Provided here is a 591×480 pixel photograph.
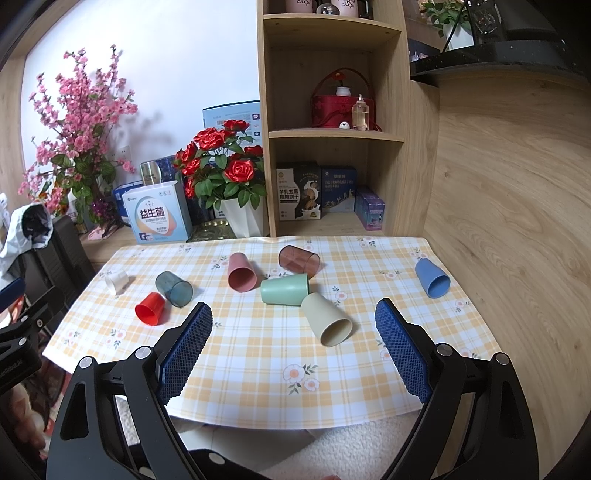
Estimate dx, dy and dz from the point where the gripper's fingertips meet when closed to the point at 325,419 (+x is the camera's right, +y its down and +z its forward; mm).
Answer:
(54, 243, 157)

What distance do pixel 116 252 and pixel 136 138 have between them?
0.599 meters

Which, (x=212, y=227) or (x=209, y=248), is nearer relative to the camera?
(x=209, y=248)

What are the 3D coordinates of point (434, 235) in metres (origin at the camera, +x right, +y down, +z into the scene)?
(0.486, -0.036, 0.667)

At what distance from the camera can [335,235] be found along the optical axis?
2.758 ft

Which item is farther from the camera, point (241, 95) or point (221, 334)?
point (241, 95)

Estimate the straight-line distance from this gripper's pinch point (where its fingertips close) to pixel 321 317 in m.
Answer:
0.301

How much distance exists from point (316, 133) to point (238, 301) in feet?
1.619

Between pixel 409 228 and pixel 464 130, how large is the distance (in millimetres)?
403

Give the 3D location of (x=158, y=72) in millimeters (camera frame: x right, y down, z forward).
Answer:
(-638, -830, 714)

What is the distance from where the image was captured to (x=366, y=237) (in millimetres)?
765

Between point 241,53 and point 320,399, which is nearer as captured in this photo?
point 320,399

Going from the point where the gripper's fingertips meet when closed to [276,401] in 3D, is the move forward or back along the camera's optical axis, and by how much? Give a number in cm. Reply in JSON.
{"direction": "forward", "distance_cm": 18.9}

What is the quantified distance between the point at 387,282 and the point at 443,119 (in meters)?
0.537

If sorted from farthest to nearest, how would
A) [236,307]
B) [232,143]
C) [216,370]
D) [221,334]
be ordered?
[232,143]
[236,307]
[221,334]
[216,370]

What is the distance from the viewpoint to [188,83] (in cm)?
76.9

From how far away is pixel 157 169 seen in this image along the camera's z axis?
0.809 m

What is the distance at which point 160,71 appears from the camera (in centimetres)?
71.2

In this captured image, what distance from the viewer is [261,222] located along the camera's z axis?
2.515ft

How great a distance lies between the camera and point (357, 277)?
0.592 metres

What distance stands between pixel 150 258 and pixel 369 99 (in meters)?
1.002

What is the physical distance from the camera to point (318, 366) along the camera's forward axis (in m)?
0.377

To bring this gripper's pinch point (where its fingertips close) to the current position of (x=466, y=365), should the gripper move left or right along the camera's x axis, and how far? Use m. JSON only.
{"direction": "right", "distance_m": 0.066}

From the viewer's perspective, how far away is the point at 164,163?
2.627 ft

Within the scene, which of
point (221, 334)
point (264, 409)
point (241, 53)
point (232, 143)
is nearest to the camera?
point (264, 409)

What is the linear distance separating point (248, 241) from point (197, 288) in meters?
0.251

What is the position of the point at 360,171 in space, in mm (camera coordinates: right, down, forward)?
(316, -339, 980)
